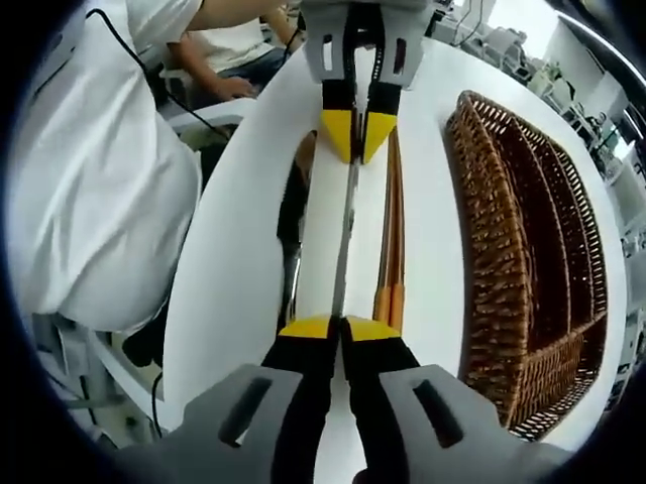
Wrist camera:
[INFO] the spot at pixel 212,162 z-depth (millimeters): 316
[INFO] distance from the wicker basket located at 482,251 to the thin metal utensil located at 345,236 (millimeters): 104
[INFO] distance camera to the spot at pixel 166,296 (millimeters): 211
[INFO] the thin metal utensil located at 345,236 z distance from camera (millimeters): 147
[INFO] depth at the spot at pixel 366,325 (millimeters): 99
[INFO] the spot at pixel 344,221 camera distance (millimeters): 151
